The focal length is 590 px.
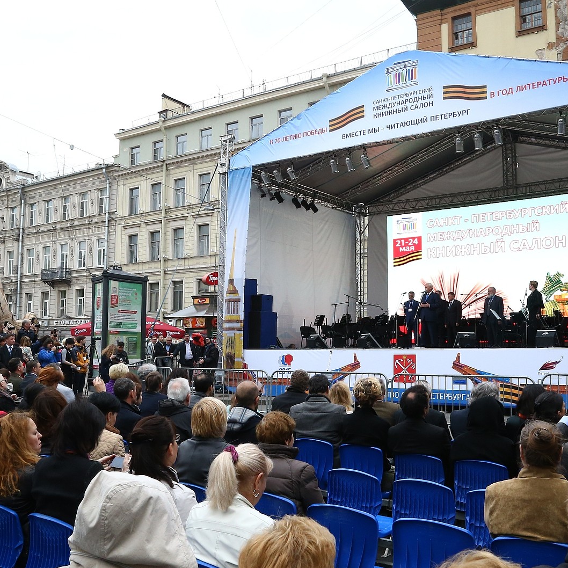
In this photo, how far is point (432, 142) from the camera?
45.5 ft

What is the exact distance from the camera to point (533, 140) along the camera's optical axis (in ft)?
46.0

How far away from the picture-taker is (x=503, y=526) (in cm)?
272

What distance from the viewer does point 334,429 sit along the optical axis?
16.7 feet

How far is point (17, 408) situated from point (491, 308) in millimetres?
9698

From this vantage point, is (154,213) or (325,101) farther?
(154,213)

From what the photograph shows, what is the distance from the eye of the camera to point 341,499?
3.89m

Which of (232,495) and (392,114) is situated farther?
(392,114)

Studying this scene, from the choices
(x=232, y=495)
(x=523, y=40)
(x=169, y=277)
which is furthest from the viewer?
(x=169, y=277)

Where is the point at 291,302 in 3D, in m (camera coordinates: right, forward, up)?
(0.19, 14.74, -0.46)

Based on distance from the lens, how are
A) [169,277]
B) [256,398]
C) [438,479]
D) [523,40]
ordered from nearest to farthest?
[438,479] → [256,398] → [523,40] → [169,277]

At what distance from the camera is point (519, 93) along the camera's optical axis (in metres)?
9.47

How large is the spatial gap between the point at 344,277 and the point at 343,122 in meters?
6.31

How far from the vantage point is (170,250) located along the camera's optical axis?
3169cm

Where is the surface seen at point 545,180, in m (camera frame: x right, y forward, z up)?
(6.17, 13.99, 2.43)

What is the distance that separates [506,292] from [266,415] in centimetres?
1190

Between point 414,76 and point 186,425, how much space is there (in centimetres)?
794

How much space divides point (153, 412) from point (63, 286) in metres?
32.9

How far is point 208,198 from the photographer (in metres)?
30.3

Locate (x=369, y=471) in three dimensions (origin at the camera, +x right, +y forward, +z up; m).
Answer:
(0.66, 4.60, -1.46)

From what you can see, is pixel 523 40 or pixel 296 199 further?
pixel 523 40

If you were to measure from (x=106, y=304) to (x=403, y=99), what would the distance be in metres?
6.82

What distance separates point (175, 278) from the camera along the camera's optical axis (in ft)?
102
